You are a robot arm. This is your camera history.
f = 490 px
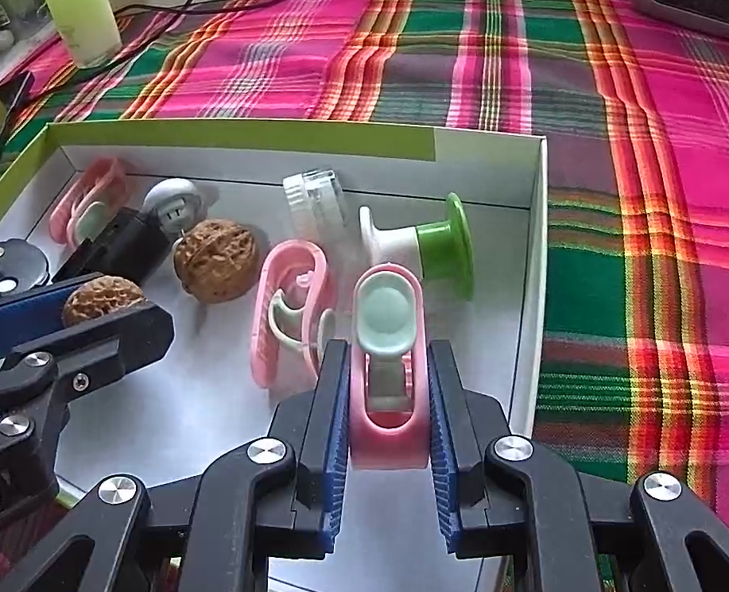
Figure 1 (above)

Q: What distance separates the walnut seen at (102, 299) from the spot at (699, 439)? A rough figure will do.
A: Around 188 millimetres, point to point.
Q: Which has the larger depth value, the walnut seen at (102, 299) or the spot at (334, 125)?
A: the spot at (334, 125)
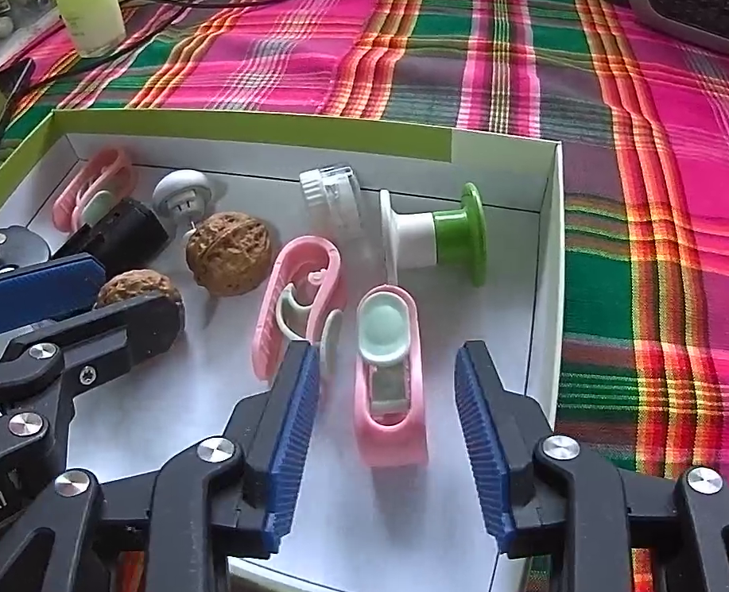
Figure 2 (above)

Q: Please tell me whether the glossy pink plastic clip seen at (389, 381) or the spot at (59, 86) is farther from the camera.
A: It would be the spot at (59, 86).
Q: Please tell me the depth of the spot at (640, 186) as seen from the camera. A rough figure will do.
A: Estimated at 181 millimetres.
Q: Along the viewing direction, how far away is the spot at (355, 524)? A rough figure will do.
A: 127 millimetres from the camera.
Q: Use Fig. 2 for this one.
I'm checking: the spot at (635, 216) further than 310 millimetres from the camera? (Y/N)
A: N
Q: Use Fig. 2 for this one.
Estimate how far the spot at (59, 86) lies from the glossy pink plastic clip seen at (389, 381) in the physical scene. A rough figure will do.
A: Around 343 millimetres.
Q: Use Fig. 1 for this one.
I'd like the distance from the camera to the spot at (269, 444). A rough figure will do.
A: It's 85 millimetres away.
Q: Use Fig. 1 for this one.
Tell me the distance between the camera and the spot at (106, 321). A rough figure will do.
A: That's 126 millimetres.
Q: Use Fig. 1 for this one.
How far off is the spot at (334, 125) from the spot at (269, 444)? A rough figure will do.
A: It's about 119 millimetres.
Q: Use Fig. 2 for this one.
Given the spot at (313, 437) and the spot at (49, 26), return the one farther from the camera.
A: It would be the spot at (49, 26).
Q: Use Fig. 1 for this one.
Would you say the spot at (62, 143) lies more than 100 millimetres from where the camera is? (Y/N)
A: Y
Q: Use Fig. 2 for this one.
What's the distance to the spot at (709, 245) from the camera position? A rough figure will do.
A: About 161 millimetres from the camera.
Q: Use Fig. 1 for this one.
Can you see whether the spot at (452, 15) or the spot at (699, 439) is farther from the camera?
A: I'd go with the spot at (452, 15).
